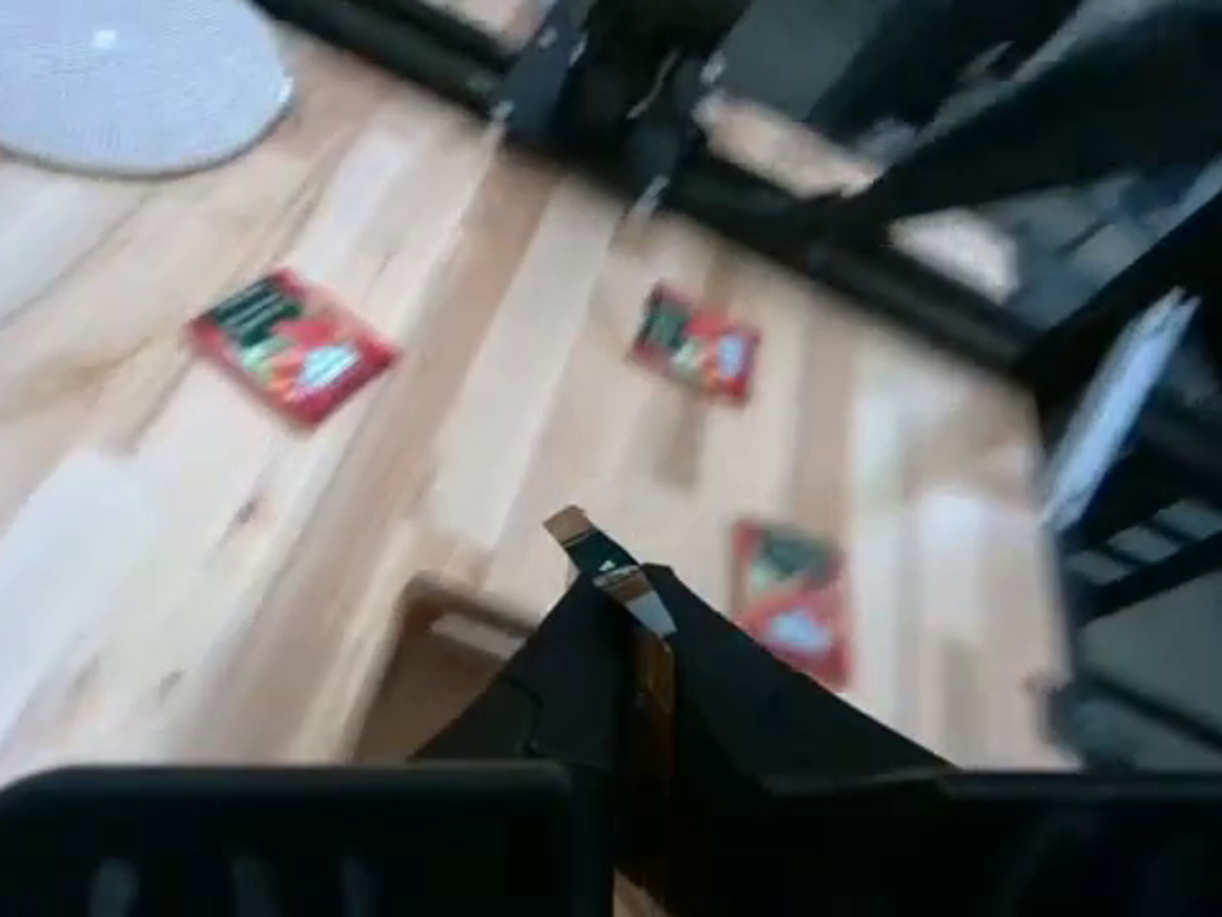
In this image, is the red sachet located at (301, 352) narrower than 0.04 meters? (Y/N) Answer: N
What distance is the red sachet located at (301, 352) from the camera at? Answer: 0.385 meters
